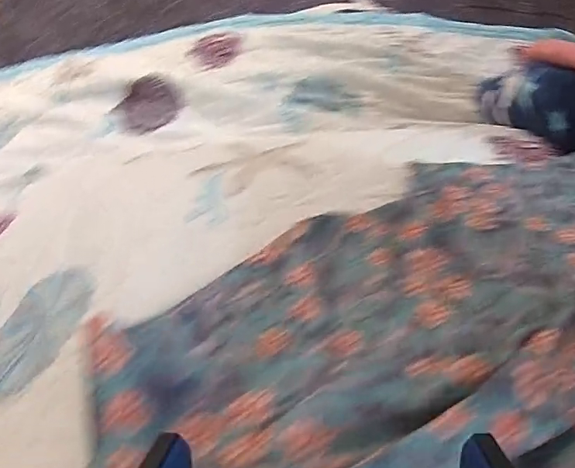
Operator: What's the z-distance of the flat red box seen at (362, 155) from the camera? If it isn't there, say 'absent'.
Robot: absent
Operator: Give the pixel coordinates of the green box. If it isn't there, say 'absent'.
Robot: absent
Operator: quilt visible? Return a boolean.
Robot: True
